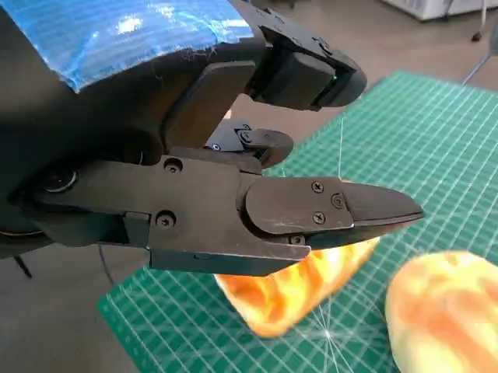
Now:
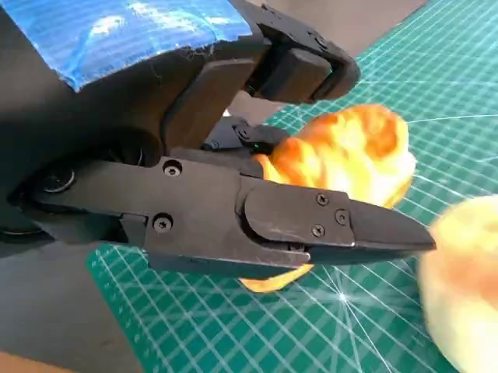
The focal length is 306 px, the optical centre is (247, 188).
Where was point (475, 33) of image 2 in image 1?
[419, 111]
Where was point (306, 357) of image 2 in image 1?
out of view
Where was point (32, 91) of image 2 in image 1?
on the gripper
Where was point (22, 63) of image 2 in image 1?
on the gripper
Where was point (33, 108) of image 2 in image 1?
on the gripper
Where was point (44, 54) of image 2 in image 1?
on the gripper
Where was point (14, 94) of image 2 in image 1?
on the gripper
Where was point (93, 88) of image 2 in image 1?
on the gripper
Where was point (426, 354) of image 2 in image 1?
out of view
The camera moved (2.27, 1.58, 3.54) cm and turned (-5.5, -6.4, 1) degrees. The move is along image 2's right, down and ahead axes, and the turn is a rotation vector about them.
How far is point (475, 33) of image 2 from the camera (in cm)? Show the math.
Same point in image 1: (419, 111)
Lens distortion: small
Without the rotation = (419, 111) rotated by (5.5, 6.4, -1) degrees = (472, 68)
Disparity in y = 68 − 33 = 35 px
Pixels from centre = 68 − 188 = -120 px
Depth = (focal length × move down − pixels from centre × move ahead) ÷ disparity = (306 × 1.58 − (-120) × 3.54) ÷ 35 = (483.48 − (-424.8)) ÷ 35 = 908.28 ÷ 35 = 26.0 cm
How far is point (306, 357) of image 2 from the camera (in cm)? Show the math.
Same point in image 1: out of view, so can't triangulate
Depth ≈ 12.8 cm
